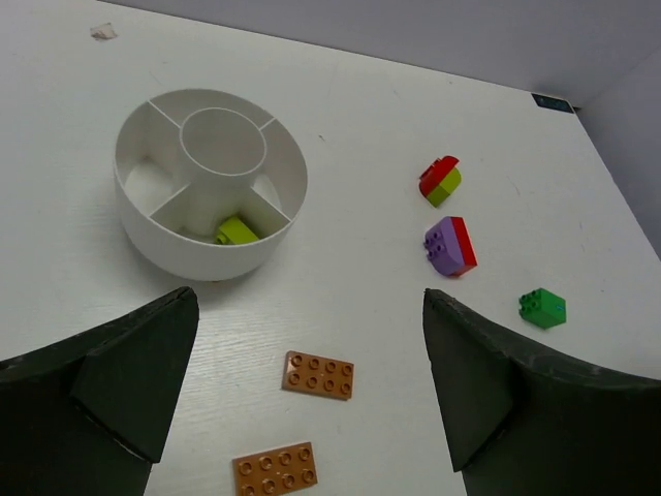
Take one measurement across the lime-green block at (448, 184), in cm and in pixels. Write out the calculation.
True size ≈ 5.2 cm
Endpoints: (432, 202), (459, 173)
Apparent size = sqrt((459 - 432)^2 + (202 - 173)^2) = 40 px
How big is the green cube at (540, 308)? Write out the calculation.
True size ≈ 5.2 cm
Endpoints: (520, 308), (565, 308)
Apparent size = 565 - 520 = 45 px
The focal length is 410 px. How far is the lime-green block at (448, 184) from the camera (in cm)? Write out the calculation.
Depth = focal length * true size / apparent size = 410 * 5.2 / 40 = 53.3 cm
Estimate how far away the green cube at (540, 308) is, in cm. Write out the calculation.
Depth = focal length * true size / apparent size = 410 * 5.2 / 45 = 47.4 cm
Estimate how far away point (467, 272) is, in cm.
49.6
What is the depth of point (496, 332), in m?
0.099
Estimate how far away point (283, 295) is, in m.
0.390
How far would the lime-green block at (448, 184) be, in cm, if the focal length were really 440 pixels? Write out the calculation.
Depth = focal length * true size / apparent size = 440 * 5.2 / 40 = 57.2 cm
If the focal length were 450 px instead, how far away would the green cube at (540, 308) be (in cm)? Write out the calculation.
Depth = focal length * true size / apparent size = 450 * 5.2 / 45 = 52.0 cm
